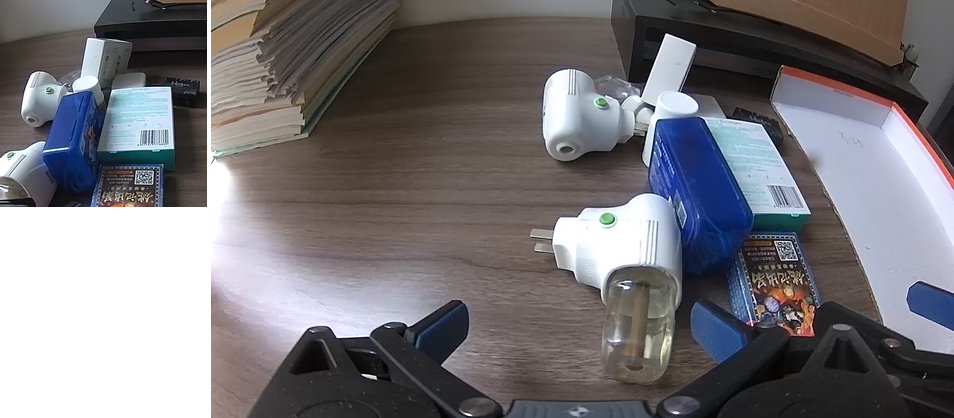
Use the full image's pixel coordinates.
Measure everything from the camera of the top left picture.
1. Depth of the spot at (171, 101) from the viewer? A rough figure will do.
about 0.28m
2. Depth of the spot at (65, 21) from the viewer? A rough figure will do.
about 0.61m
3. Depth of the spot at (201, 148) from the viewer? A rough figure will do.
about 0.25m
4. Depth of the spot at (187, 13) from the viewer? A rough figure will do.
about 0.36m
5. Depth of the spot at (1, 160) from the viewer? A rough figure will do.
about 0.24m
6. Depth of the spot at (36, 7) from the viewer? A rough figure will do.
about 0.60m
